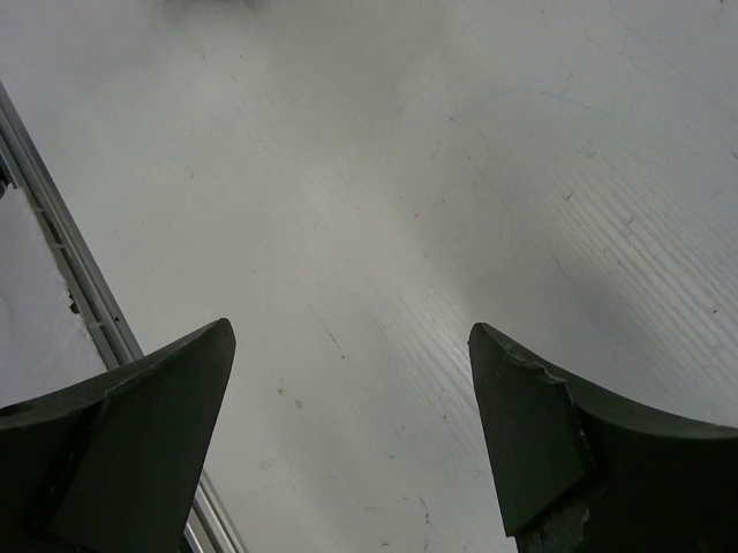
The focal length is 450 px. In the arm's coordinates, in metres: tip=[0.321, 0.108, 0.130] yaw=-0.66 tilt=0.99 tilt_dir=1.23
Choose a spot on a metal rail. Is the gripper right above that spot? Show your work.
Metal rail: at (63, 264)
Where the gripper would land: (447, 319)
Error right in the picture ≈ -0.370 m
Error up in the picture ≈ 0.041 m
Picture right, in the arm's axes = (cos(yaw), sin(yaw)) = (cos(-0.66), sin(-0.66)) = (0.790, -0.613)
Picture up, in the arm's axes = (-sin(yaw), cos(yaw)) = (0.613, 0.790)
Move = error right × picture right + error up × picture up = -0.370 × (0.790, -0.613) + 0.041 × (0.613, 0.790) = (-0.267, 0.259) m
New position = tip + move = (0.321, 0.108) + (-0.267, 0.259) = (0.054, 0.367) m
Length of the move = √((-0.267)² + 0.259²) = 0.372 m
Lined up (within 0.02 m)? 0.372 ≥ 0.02, so no
